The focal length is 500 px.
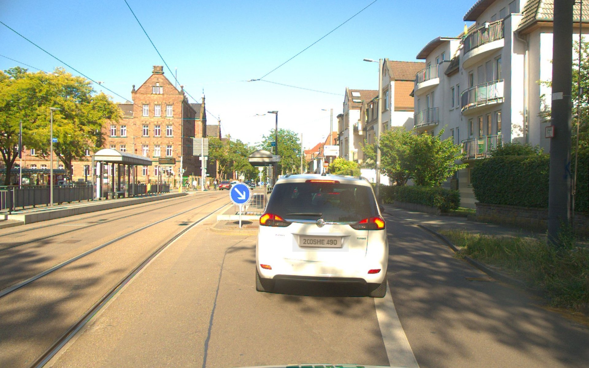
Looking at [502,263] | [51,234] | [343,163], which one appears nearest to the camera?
[502,263]

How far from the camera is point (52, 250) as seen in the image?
1107 cm

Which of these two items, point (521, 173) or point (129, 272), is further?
point (521, 173)

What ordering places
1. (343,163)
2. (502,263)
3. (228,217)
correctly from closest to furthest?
1. (502,263)
2. (228,217)
3. (343,163)

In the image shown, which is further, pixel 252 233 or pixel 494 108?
pixel 494 108

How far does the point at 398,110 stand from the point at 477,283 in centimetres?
4334

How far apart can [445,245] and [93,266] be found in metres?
8.57

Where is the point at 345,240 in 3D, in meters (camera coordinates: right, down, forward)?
(0.58, 0.71, 6.18)

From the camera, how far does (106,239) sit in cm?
1304

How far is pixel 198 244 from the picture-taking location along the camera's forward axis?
12.2 metres

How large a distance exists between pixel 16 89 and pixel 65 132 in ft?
22.6

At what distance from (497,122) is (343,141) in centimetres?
4511

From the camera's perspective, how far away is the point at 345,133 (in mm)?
69863

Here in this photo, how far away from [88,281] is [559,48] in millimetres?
8759

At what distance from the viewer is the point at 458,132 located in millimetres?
33450

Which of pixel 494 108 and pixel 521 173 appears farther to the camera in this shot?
pixel 494 108

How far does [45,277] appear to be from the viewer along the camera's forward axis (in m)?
8.03

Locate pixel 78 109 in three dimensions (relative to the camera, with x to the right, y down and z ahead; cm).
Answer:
(-2524, -782, 5656)

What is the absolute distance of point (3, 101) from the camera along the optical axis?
51.3 m

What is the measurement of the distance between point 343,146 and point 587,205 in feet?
195

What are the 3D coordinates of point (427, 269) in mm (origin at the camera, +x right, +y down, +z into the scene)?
(2387, 1570, 9216)

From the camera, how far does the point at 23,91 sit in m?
52.4

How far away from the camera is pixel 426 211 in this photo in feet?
82.7
